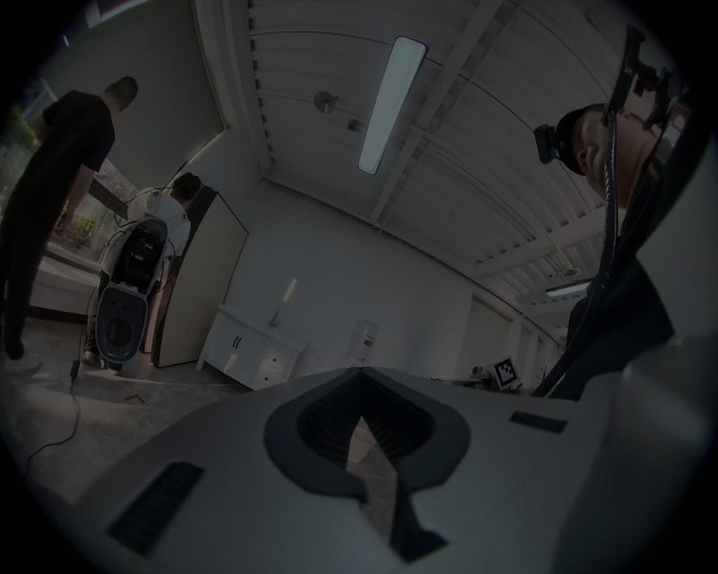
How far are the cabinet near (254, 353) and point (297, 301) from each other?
0.88 m
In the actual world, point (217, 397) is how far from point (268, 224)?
2.34 m
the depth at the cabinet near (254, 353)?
1.53 m
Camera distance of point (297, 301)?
2.21 m
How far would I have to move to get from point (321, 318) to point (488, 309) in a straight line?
3.25 m
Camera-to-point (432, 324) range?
2.53 m
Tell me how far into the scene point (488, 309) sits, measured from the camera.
2.99 m
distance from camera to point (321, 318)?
2.22 m
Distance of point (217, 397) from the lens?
1.16 m
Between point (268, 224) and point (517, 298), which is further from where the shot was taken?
Point (517, 298)
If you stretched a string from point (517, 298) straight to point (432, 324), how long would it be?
2.28 m
